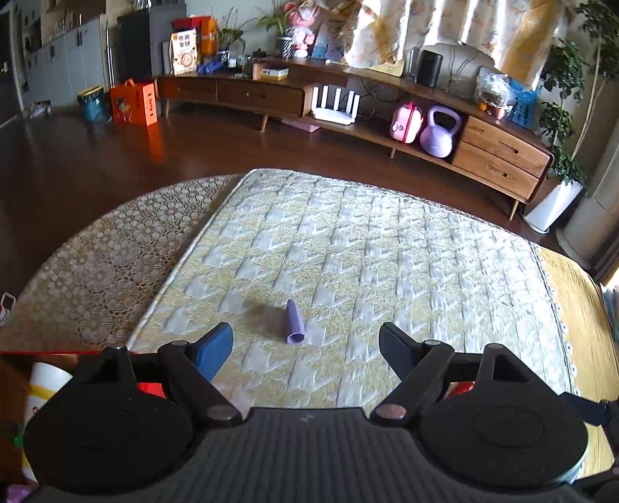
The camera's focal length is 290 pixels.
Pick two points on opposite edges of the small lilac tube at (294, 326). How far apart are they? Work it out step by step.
Physical size ≈ 4.1 cm
Opposite edges: (293, 300), (295, 343)
Size in pixels = √((295 - 293)² + (343 - 300)²) = 43 px
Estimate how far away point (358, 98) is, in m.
1.420
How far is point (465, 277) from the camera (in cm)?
33.9
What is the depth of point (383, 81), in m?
1.222
